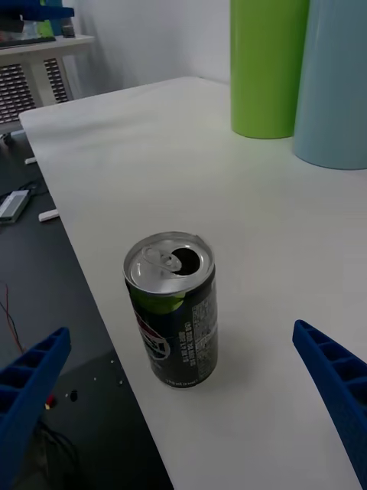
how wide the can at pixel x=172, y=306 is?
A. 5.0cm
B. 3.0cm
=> A
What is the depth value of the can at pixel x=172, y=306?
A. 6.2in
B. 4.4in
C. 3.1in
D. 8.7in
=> A
